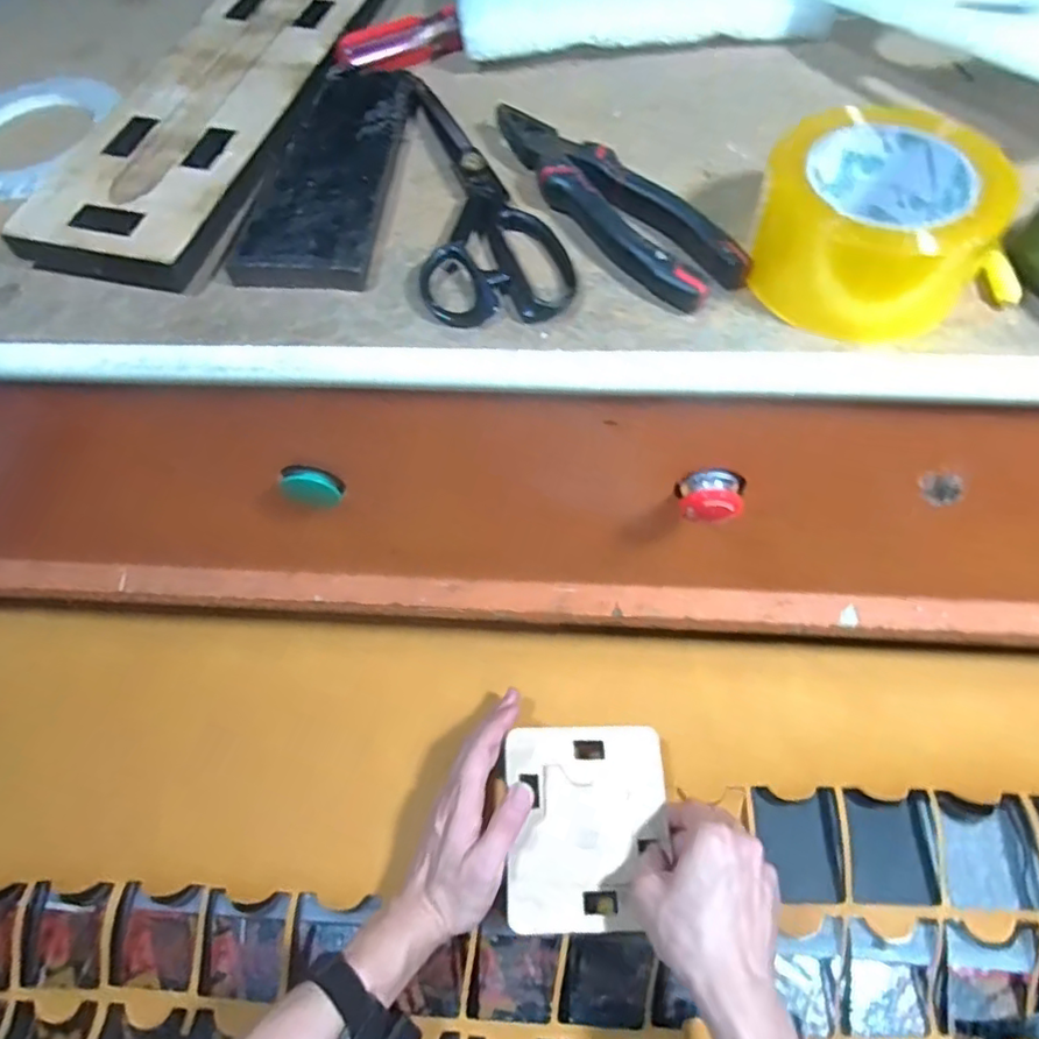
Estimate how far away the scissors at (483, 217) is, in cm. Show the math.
Edges: (429, 87), (440, 322)
Actual size across the view: about 14.2 cm
Apparent size = sqrt((440 - 429)^2 + (322 - 87)^2) = 235 px
Focal length: about 690 px
Depth = focal length * actual size / apparent size = 690 * 14.2 / 235 = 41.7 cm
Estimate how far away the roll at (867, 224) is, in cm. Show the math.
Edges: (755, 224), (1011, 224)
Actual size across the view: about 13.1 cm
Apparent size = 1011 - 755 = 256 px
Depth = focal length * actual size / apparent size = 690 * 13.1 / 256 = 35.3 cm
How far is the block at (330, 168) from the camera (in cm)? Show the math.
Edges: (353, 70), (293, 288)
Actual size across the view: about 14.0 cm
Apparent size = sqrt((353 - 293)^2 + (288 - 70)^2) = 226 px
Depth = focal length * actual size / apparent size = 690 * 14.0 / 226 = 42.7 cm
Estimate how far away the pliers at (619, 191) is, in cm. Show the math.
Edges: (496, 107), (734, 291)
Actual size across the view: about 17.5 cm
Apparent size = sqrt((734 - 496)^2 + (291 - 107)^2) = 301 px
Depth = focal length * actual size / apparent size = 690 * 17.5 / 301 = 40.1 cm
